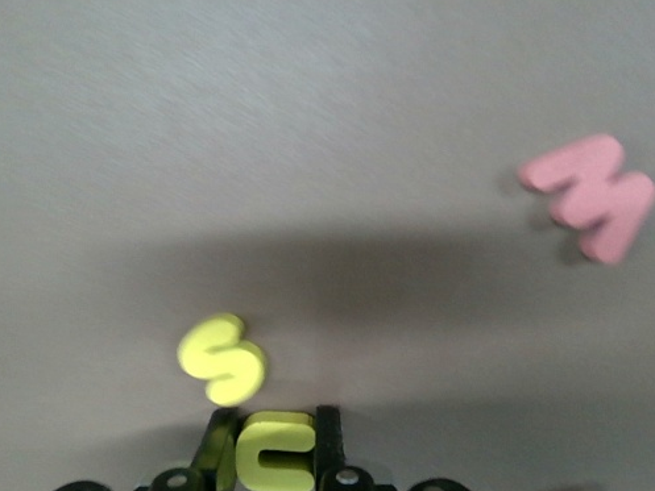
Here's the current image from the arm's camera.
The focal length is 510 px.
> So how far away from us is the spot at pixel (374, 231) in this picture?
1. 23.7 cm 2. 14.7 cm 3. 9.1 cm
2. 14.7 cm
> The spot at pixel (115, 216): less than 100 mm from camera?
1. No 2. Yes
1. No
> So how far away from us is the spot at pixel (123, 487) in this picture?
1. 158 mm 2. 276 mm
1. 158 mm
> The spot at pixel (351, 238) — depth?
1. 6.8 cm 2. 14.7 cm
2. 14.7 cm
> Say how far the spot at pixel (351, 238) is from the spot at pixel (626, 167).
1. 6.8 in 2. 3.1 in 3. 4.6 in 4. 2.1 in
2. 3.1 in
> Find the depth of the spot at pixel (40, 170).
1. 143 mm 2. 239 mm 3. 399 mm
1. 143 mm
